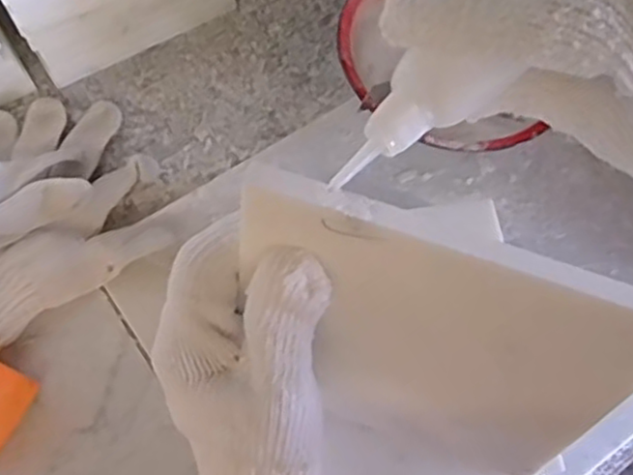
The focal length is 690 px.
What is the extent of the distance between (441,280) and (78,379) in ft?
0.96

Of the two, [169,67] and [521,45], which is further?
[169,67]

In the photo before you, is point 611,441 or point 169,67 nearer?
point 611,441

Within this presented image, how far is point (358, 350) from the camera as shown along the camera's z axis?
28.7 centimetres

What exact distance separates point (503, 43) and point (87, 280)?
33.7 cm

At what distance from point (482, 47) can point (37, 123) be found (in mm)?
400

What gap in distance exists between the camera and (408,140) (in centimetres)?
21.8

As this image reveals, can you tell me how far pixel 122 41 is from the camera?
53.9 centimetres

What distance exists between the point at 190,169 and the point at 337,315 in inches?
10.70

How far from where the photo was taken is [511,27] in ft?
0.63

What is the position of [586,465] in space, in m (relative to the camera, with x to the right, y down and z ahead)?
(0.172, 0.146, 0.427)

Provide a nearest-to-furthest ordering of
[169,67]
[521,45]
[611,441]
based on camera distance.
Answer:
[521,45], [611,441], [169,67]

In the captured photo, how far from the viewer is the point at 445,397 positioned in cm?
29.7

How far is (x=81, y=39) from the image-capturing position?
518 mm

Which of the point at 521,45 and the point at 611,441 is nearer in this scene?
the point at 521,45

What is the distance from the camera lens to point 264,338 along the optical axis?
9.91 inches

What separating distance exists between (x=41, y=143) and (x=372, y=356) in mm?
333

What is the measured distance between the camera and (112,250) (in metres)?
0.46

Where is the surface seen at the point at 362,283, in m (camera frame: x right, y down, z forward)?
(0.017, 0.017, 0.248)

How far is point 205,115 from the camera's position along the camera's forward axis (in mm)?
532

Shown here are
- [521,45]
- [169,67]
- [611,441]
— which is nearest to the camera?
[521,45]

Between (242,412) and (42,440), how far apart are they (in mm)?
226

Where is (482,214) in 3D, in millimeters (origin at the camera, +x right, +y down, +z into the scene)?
(94, -12, 390)
